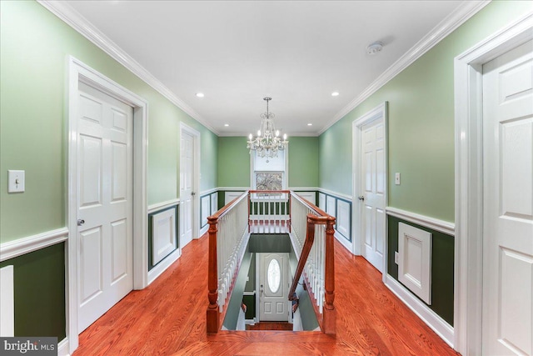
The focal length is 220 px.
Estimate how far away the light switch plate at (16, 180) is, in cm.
127.8
